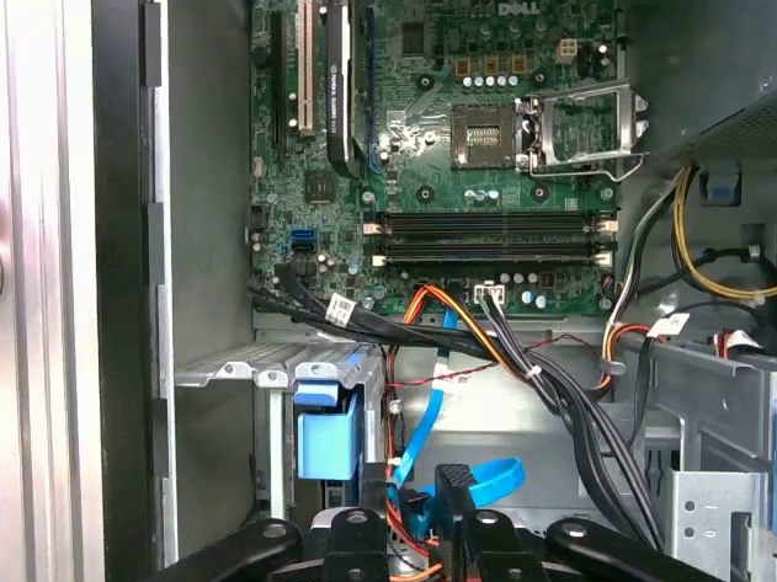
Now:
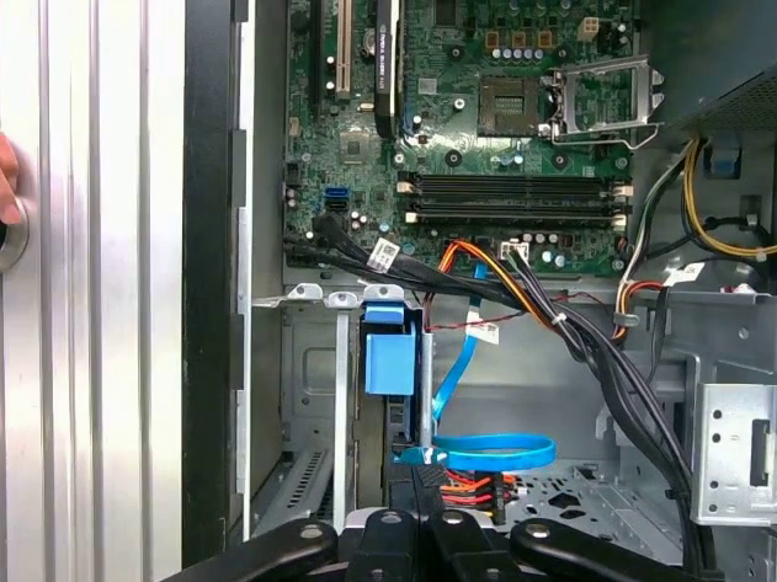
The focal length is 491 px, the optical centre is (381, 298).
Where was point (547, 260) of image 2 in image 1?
[527, 301]
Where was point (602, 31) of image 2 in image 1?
[582, 52]
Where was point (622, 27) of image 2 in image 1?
[603, 48]
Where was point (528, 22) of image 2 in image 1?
[502, 46]
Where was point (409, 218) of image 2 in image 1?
[376, 262]
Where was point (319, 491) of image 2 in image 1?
hidden
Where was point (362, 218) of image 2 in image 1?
[329, 261]
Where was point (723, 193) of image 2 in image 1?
[722, 222]
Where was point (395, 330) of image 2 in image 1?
[330, 410]
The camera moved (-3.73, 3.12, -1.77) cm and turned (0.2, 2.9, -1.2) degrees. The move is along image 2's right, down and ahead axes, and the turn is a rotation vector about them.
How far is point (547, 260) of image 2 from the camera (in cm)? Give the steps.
In image 1: (527, 301)
Lens distortion: small
Corrected for the turn = (527, 301) rotated by (-0.2, -2.9, 1.2) degrees = (500, 305)
Shift in x = 500 - 547 = -47 px
Pixels from centre = 500 - 381 = 119 px
Depth = (focal length × move right - pixels from centre × move ahead) / shift = (491 × (-3.73) - 119 × (-1.77)) / (-47) = (-1831.43 - (-210.63)) / (-47) = -1620.8 / (-47) = 34.5 cm
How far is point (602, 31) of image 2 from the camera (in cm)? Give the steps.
In image 1: (582, 52)
Lens distortion: small
Corrected for the turn = (582, 52) rotated by (-0.2, -2.9, 1.2) degrees = (558, 63)
Shift in x = 558 - 602 = -44 px
Pixels from centre = 558 - 381 = 177 px
Depth = (focal length × move right - pixels from centre × move ahead) / shift = (491 × (-3.73) - 177 × (-1.77)) / (-44) = (-1831.43 - (-313.29)) / (-44) = -1518.14 / (-44) = 34.5 cm
